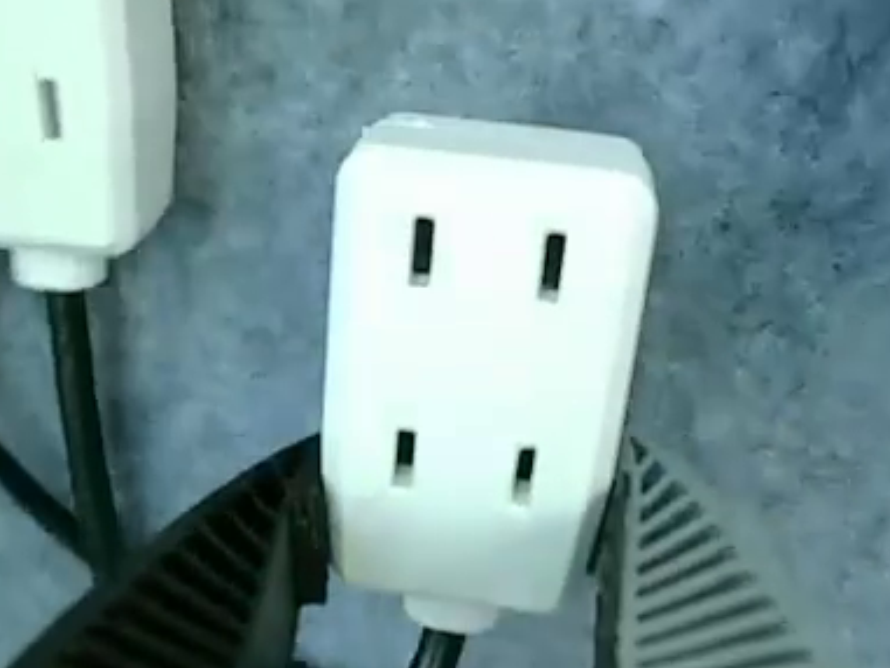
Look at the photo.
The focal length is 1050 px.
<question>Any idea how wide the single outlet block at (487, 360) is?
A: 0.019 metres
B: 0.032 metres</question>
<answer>B</answer>
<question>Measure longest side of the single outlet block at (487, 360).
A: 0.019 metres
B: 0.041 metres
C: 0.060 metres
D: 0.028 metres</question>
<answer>C</answer>
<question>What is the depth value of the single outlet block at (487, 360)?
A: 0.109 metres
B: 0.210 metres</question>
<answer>A</answer>
